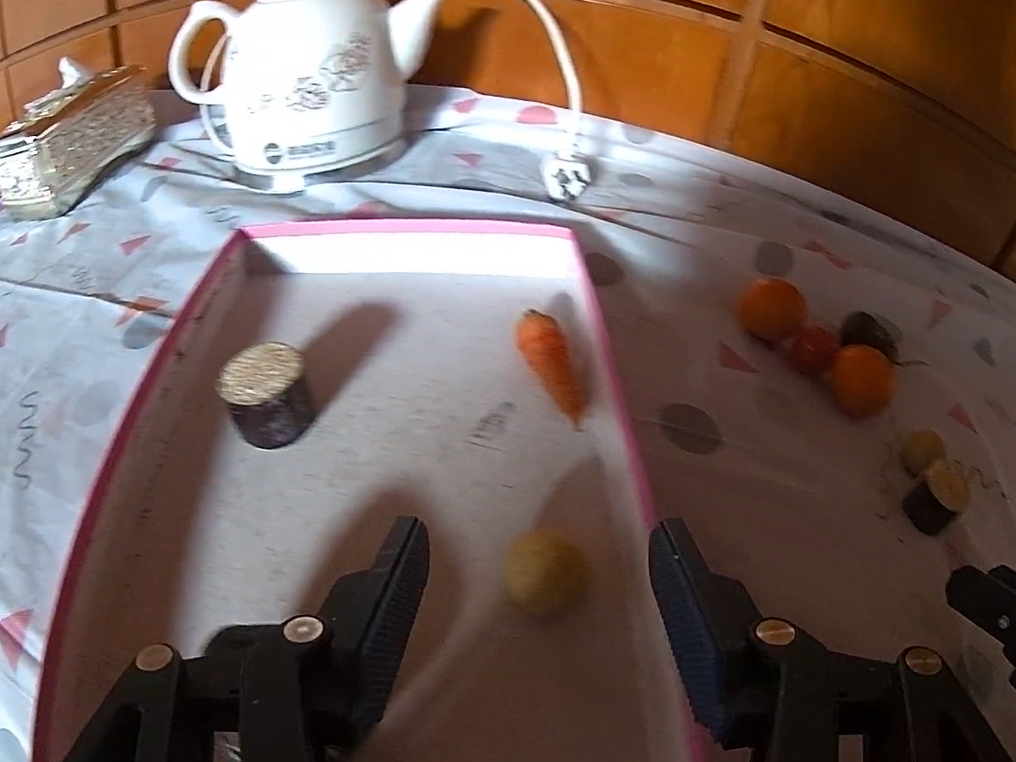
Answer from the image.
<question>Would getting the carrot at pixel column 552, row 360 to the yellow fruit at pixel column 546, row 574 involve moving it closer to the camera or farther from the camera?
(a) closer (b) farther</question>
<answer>(a)</answer>
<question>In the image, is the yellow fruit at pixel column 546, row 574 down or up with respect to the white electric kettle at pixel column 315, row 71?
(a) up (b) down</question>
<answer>(b)</answer>
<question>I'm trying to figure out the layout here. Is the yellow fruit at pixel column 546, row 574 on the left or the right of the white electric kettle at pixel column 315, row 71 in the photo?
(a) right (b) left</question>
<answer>(a)</answer>
